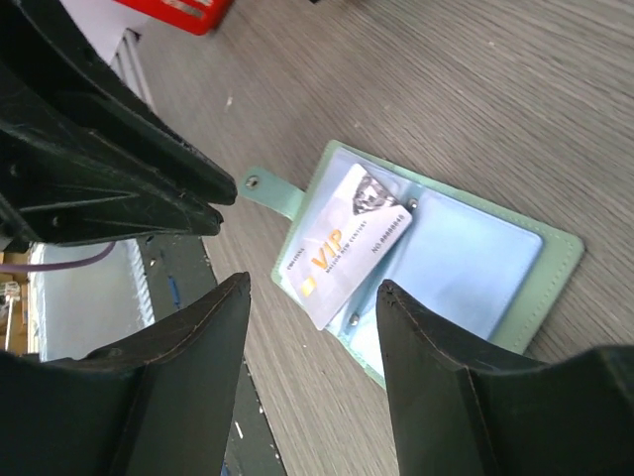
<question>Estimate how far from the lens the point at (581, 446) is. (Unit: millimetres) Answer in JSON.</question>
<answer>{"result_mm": 39}</answer>
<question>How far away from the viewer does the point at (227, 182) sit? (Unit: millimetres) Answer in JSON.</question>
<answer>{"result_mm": 183}</answer>
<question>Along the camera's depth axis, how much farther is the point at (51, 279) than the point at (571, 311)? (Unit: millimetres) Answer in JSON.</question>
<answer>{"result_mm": 556}</answer>
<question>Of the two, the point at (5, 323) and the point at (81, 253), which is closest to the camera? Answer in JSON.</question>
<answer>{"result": "point at (81, 253)"}</answer>
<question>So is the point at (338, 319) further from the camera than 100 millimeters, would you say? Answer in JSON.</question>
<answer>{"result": true}</answer>
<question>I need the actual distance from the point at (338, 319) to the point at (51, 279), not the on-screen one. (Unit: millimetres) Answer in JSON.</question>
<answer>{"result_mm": 702}</answer>
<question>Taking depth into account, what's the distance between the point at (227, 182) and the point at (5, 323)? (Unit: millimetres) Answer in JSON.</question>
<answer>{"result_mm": 2820}</answer>
